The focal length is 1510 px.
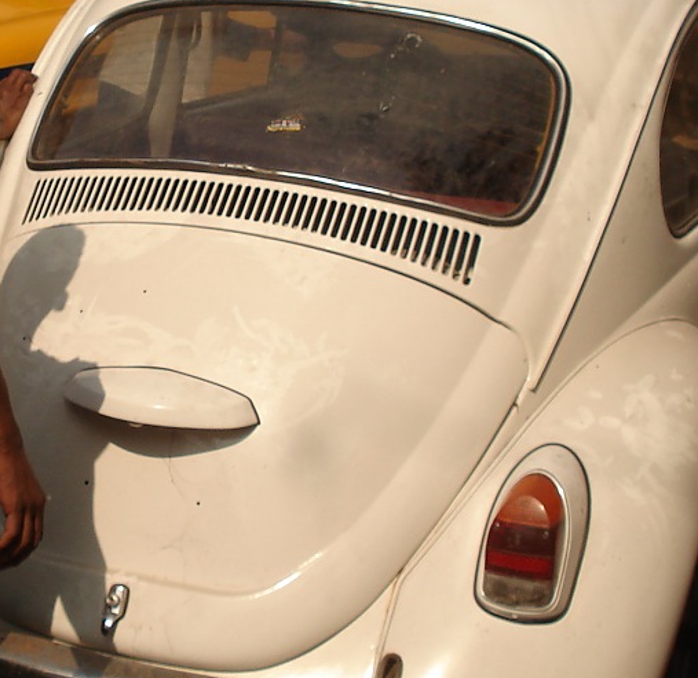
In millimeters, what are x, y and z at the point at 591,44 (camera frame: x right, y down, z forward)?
(582, -706, 3614)

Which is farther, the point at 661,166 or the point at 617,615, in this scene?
the point at 661,166

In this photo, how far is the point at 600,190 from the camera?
3.42 m

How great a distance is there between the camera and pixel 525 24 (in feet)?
11.8

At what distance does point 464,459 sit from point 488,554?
24 cm

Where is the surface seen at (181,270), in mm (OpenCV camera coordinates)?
(-360, -146, 3227)

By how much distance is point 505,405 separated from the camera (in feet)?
10.1

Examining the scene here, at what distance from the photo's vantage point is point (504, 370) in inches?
123

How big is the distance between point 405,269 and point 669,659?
3.16 feet

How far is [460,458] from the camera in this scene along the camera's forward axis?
299 centimetres

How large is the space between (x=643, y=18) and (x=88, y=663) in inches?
82.4

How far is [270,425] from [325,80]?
3.49 ft

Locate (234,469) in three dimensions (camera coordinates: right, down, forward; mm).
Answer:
(-221, 252, 2918)

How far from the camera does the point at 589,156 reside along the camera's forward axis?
345 cm

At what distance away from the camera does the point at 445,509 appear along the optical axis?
2947 millimetres

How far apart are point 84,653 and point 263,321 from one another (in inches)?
29.9

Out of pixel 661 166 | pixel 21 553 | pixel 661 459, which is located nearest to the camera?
pixel 21 553

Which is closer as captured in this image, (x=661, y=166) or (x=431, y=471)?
(x=431, y=471)

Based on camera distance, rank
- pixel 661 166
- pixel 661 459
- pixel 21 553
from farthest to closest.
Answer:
pixel 661 166 → pixel 661 459 → pixel 21 553

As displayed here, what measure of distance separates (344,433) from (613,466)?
532 millimetres

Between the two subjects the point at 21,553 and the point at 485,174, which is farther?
the point at 485,174

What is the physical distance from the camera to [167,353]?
3.06 metres

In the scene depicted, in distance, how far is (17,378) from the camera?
3.17 meters
